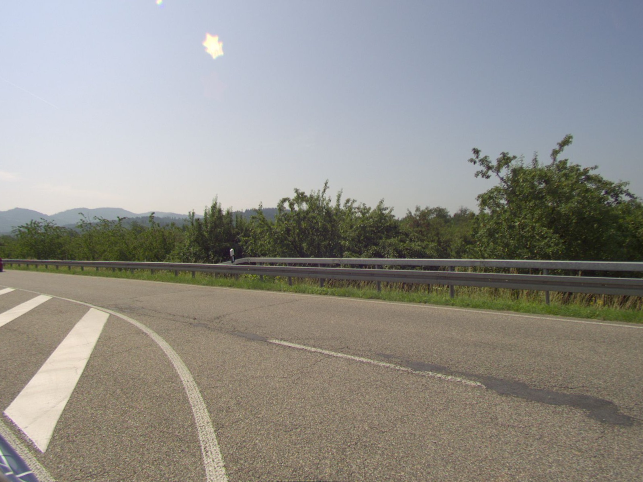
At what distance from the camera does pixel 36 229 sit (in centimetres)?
4849

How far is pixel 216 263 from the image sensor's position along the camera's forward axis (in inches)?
864

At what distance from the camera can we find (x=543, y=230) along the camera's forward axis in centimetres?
1081

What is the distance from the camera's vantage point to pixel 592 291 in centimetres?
756

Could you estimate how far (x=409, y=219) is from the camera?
33454mm

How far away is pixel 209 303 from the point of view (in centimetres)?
1072

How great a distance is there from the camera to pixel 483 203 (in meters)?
12.5

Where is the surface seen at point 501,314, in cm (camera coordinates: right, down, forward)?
(343, 136, 776)

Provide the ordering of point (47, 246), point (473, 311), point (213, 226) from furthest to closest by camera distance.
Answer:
point (47, 246) > point (213, 226) > point (473, 311)

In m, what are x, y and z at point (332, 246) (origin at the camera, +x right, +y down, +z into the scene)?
(0.44, 0.22, 17.24)

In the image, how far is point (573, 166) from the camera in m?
12.1

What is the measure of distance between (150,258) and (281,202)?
1819 centimetres

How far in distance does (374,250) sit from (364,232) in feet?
3.30

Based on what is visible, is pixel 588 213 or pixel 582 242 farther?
pixel 582 242

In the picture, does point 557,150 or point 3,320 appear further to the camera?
point 557,150

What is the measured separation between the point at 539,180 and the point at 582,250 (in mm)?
2439

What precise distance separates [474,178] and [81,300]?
1309cm

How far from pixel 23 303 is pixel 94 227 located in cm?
2730

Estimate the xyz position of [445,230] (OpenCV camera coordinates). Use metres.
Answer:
(9.90, -0.79, 32.32)

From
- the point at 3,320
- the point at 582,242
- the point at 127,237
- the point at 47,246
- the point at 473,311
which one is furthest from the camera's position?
the point at 47,246

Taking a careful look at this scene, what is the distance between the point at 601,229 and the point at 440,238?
67.3 ft

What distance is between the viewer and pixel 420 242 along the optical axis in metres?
19.5

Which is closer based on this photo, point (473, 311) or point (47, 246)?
point (473, 311)
